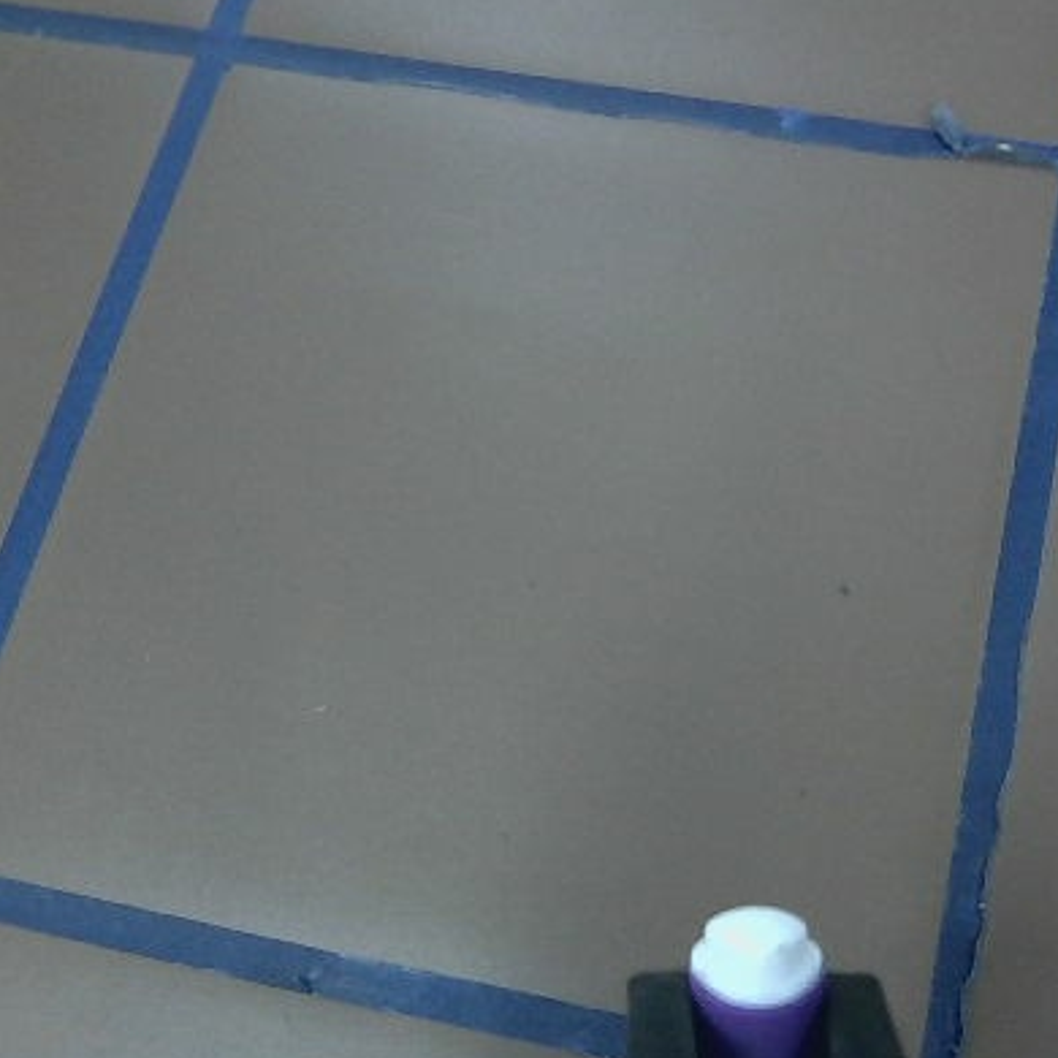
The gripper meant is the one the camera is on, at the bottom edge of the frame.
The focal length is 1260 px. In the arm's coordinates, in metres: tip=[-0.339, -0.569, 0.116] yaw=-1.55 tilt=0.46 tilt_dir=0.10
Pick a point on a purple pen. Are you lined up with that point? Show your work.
Purple pen: pixel (752, 961)
Spot straight below the gripper: (753, 1052)
Error right in the picture ≈ 0.000 m
Error up in the picture ≈ 0.010 m
Picture right, in the arm's axes = (cos(yaw), sin(yaw)) = (cos(-1.55), sin(-1.55)) = (0.021, -1.000)
Picture up, in the arm's axes = (-sin(yaw), cos(yaw)) = (1.000, 0.021)
Move = error right × picture right + error up × picture up = 0.000 × (0.021, -1.000) + 0.010 × (1.000, 0.021) = (0.010, 0.000) m
Target = tip + move = (-0.339, -0.569) + (0.010, 0.000) = (-0.329, -0.569) m
Length of the move = √(0.010² + 0.000²) = 0.010 m
Lined up (within 0.02 m)? 0.010 < 0.02, so yes
